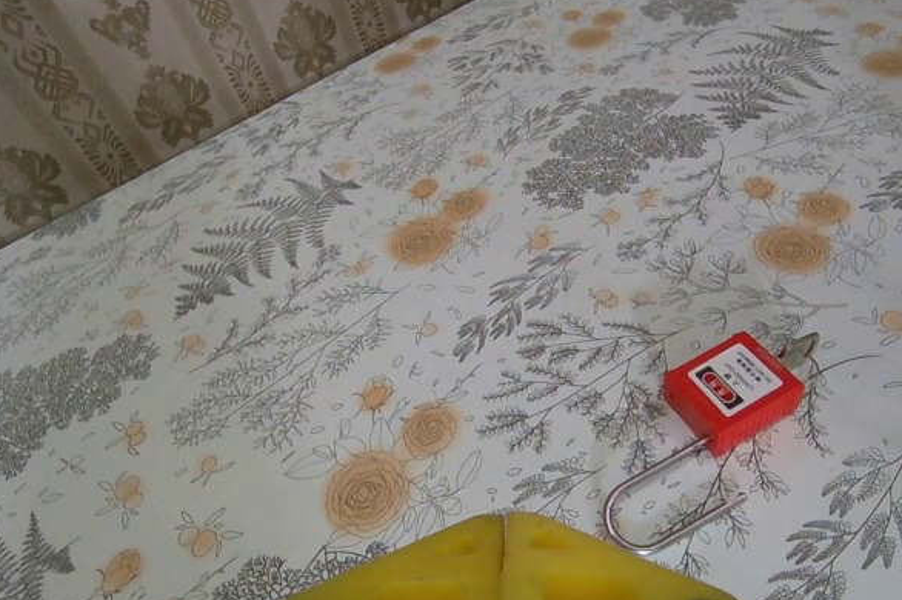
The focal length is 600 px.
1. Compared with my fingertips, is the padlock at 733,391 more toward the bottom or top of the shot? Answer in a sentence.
The padlock at 733,391 is closer to the top edge than the fingertips.
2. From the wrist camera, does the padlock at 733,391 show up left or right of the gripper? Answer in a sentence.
The side of the gripper that the padlock at 733,391 is on is the right.
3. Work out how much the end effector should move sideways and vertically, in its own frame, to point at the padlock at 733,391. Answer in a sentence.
Aligning the claw with the padlock at 733,391 in gripper coordinates takes 102 millimetres right and 67 millimetres down.
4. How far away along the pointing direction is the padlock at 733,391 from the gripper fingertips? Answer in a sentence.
The padlock at 733,391 lies ahead of the gripper tips, along the gripper axis, by 150 millimetres.
